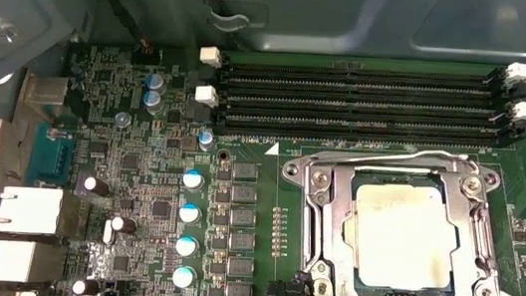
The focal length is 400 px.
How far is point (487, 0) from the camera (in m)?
0.166
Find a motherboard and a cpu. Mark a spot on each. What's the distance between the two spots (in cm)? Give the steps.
Motherboard: at (144, 227), depth ~ 17.6 cm
Cpu: at (394, 235), depth ~ 17.0 cm
Gap in the image plane ~ 11.0 cm
Depth gap = 17.6 - 17.0 = 0.6 cm
Total distance = sqrt(gap in the image plane**2 + depth gap**2) = sqrt(11.0**2 + 0.6**2) = 11.0 cm
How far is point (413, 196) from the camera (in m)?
0.176
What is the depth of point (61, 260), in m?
0.166
